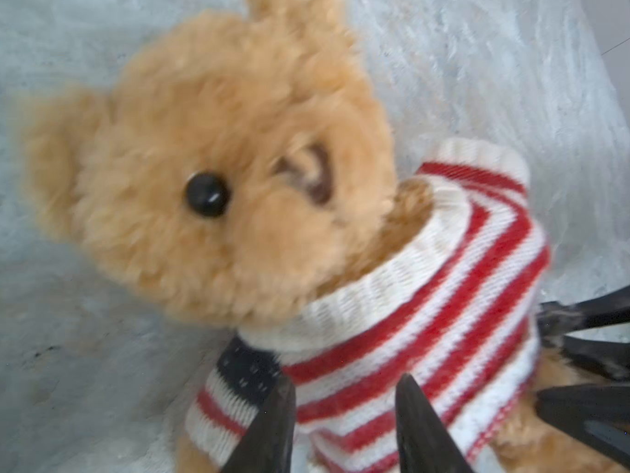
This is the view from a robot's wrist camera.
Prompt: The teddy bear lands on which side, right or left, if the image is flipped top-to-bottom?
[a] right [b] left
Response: b

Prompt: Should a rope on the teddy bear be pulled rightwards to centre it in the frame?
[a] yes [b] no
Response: a

